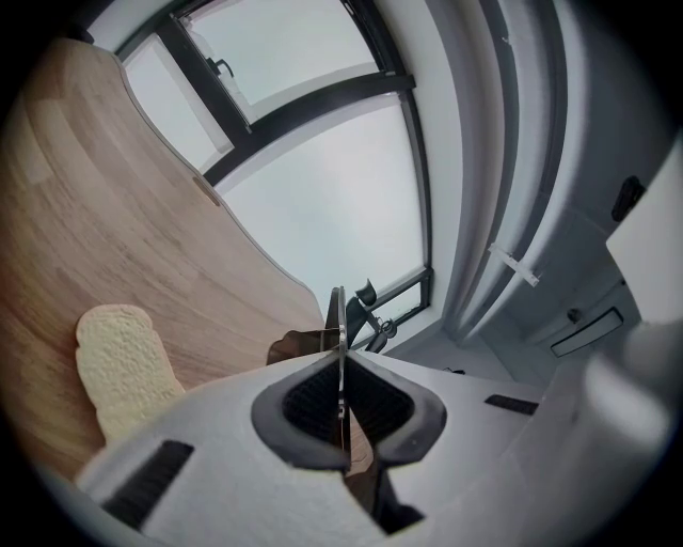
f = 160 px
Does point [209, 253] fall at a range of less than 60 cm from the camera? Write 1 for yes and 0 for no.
1
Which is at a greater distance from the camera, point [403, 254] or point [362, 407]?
Point [403, 254].
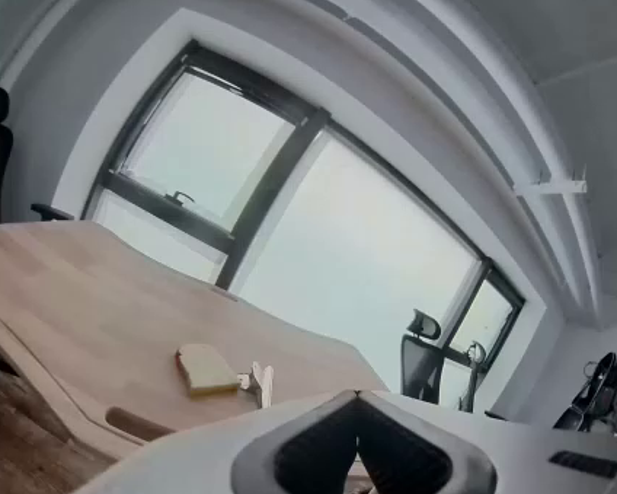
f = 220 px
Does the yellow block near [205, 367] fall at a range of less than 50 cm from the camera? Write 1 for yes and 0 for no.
1
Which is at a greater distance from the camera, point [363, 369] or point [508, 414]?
Point [508, 414].
